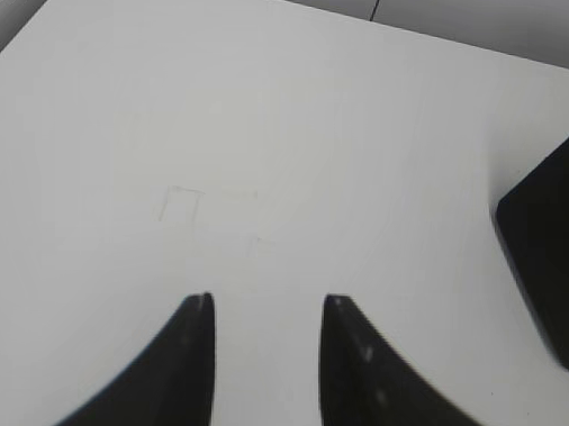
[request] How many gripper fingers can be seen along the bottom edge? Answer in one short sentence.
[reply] There are two gripper fingers.
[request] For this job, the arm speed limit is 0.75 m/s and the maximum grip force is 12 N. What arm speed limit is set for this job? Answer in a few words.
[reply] 0.75 m/s
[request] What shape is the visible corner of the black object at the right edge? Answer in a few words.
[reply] Slightly rounded corner
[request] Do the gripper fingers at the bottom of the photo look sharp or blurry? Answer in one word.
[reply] Blurry
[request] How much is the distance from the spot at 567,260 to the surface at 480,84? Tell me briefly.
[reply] They're about 26.0 cm apart.
